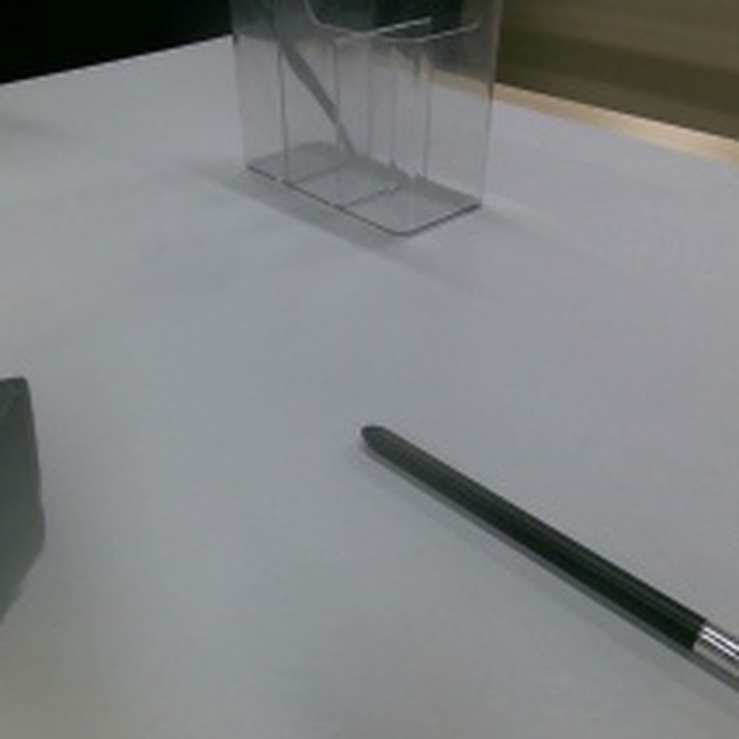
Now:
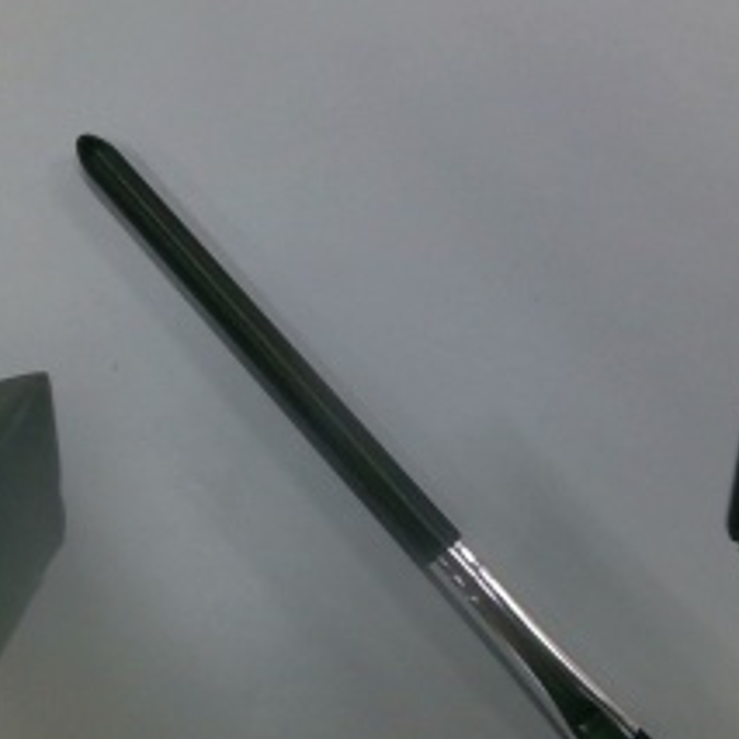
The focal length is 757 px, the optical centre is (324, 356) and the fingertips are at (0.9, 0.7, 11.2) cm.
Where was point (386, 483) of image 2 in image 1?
[637, 594]
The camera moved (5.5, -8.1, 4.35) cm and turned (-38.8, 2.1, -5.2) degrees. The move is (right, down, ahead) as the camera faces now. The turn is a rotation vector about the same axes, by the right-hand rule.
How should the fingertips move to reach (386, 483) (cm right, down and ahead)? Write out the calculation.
Match in image 1: (637, 594)
Lens distortion: small
Without the rotation = (637, 594) rotated by (38.8, -2.1, 5.2) degrees = (609, 89)
Disparity in y = 89 − 483 = -394 px
Pixels from centre = 89 − 356 = -267 px
Depth = (focal length × move down − pixels from centre × move ahead) ÷ disparity = (757 × (-8.1) − (-267) × 4.35) ÷ (-394) = (-6131.7 − (-1161.45)) ÷ (-394) = -4970.25 ÷ (-394) = 12.6 cm
Right of the camera = (x − centre x) × depth ÷ focal length = (386 − 324) × 12.6 ÷ 757 = 1.0 cm
Down from the camera = (y − centre y) × depth ÷ focal length = (483 − 356) × 12.6 ÷ 757 = 2.1 cm
Offset = (right, down, depth) − fingertips = (1.0, 2.1, 12.6) − (0.9, 0.7, 11.2) = (0.1, 1.4, 1.4) cm
Between the fingers? no
